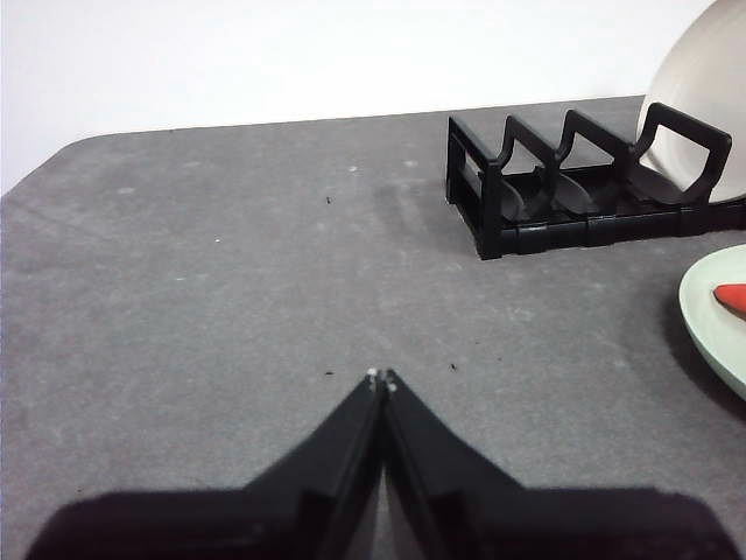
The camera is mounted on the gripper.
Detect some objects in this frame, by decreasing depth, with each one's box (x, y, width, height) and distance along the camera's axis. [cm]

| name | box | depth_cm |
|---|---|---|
| white plate | [638, 0, 108, 202] | 47.9 |
| black dish rack | [446, 103, 300, 156] | 44.1 |
| white plate | [678, 245, 68, 154] | 31.5 |

